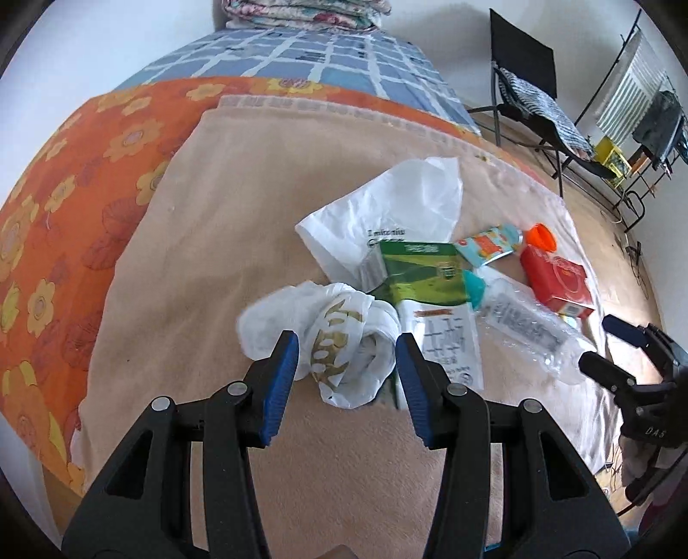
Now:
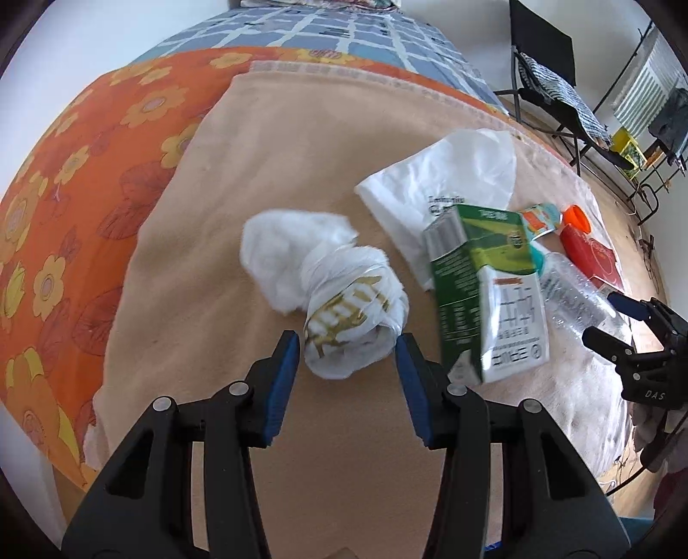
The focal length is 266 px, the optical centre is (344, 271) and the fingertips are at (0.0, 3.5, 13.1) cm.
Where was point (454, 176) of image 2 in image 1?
[397, 207]
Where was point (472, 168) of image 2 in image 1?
[418, 197]
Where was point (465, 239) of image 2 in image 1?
[386, 275]
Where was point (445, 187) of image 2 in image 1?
[386, 220]
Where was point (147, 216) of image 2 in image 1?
[123, 251]
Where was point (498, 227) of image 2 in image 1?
[426, 260]
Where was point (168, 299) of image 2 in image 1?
[140, 324]
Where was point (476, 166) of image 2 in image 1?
[422, 195]
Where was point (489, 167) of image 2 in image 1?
[435, 196]
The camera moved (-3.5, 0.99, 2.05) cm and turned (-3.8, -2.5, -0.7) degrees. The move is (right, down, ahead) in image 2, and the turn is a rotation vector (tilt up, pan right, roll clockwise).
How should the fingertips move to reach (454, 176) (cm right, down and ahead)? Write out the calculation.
Same point in image 1: (397, 207)
Lens distortion: too large to triangulate
Depth ≈ 19.6 cm
Right of the camera ≈ 9.1 cm
Down from the camera ≈ -7.9 cm
From the fingertips = (right, down, depth) - fingertips = (9.1, -7.9, 19.6) - (0.0, 3.5, 13.1) = (9.1, -11.4, 6.5) cm
Between the fingers? no
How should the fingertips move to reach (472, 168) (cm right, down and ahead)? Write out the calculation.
Same point in image 1: (418, 197)
Lens distortion: too large to triangulate
Depth ≈ 19.9 cm
Right of the camera ≈ 11.1 cm
Down from the camera ≈ -9.0 cm
From the fingertips = (right, down, depth) - fingertips = (11.1, -9.0, 19.9) - (0.0, 3.5, 13.1) = (11.1, -12.5, 6.8) cm
Between the fingers? no
